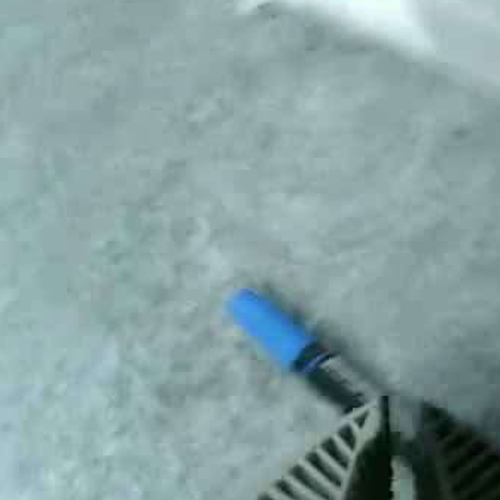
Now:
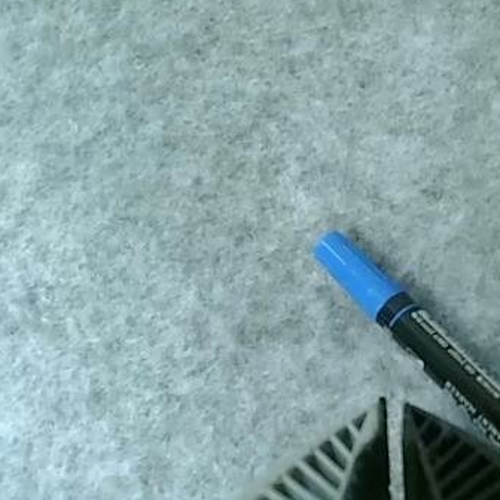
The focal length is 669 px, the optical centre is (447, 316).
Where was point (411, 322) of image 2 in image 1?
[327, 369]
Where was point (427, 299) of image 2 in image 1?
[340, 347]
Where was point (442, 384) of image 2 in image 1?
hidden
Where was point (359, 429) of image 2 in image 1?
on the gripper
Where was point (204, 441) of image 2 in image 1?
out of view
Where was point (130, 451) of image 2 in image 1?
out of view
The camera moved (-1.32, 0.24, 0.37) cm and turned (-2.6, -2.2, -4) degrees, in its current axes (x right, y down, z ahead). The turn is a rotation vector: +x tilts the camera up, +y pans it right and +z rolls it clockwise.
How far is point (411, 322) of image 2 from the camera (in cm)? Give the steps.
In image 1: (327, 369)
Lens distortion: small
Without the rotation = (327, 369) rotated by (2.6, 2.2, 4) degrees = (351, 331)
Disparity in x = 351 − 411 = -60 px
Pixels from centre = 351 − 447 = -96 px
Depth = (focal length × move right − pixels from centre × move ahead) ÷ disparity = (669 × (-1.32) − (-96) × 0.37) ÷ (-60) = (-883.08 − (-35.52)) ÷ (-60) = -847.56 ÷ (-60) = 14.1 cm
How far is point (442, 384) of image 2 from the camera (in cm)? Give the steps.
In image 1: hidden, so can't triangulate
Depth ≈ 14.8 cm
